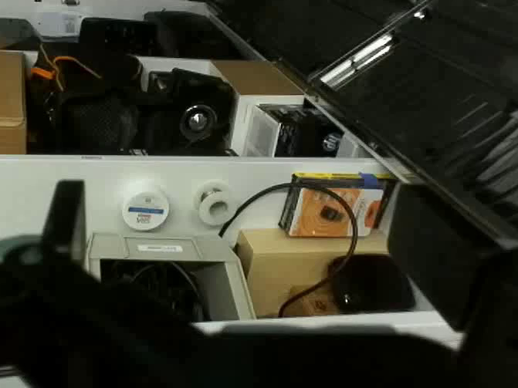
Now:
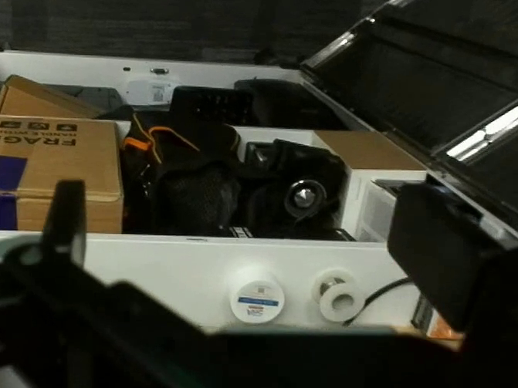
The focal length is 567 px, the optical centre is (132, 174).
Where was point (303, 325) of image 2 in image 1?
[189, 232]
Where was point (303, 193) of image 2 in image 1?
[196, 117]
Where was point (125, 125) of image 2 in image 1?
[32, 55]
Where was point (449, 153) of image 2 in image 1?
[322, 79]
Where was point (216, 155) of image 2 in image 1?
[116, 83]
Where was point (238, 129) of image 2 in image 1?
[141, 59]
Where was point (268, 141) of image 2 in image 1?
[167, 70]
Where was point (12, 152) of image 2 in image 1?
out of view
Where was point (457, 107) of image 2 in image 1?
[334, 38]
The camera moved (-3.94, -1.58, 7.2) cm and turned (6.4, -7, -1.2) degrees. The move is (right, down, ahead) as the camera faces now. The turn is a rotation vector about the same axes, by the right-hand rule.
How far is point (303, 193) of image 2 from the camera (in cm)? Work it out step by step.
In image 1: (196, 117)
Lens distortion: small
Corrected for the turn = (196, 117) rotated by (-6.4, 7, 1.2) degrees = (268, 182)
Disparity in x = 268 - 303 = -35 px
Pixels from centre = 268 - 132 = 136 px
Depth = (focal length * move right - pixels from centre * move ahead) / disparity = (567 * (-3.94) - 136 * 7.2) / (-35) = (-2233.98 - 979.2) / (-35) = -3213.18 / (-35) = 91.8 cm
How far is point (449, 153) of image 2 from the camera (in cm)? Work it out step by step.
In image 1: (322, 79)
Lens distortion: small
Corrected for the turn = (322, 79) rotated by (-6.4, 7, 1.2) degrees = (401, 145)
Disparity in x = 401 - 449 = -48 px
Pixels from centre = 401 - 132 = 269 px
Depth = (focal length * move right - pixels from centre * move ahead) / disparity = (567 * (-3.94) - 269 * 7.2) / (-48) = (-2233.98 - 1936.8) / (-48) = -4170.78 / (-48) = 86.9 cm
